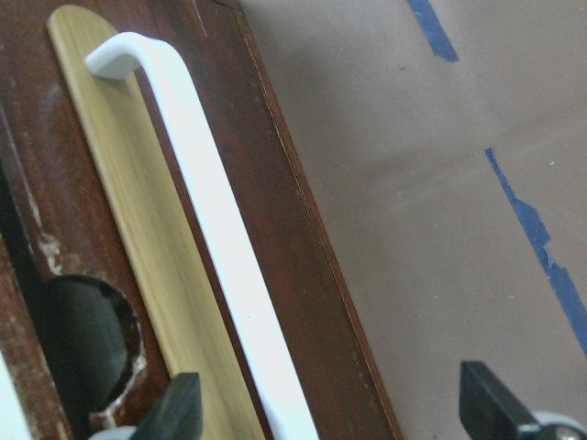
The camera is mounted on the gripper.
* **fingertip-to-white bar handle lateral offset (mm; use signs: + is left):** 66
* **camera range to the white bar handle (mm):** 136
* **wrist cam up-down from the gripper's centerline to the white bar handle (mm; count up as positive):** 115
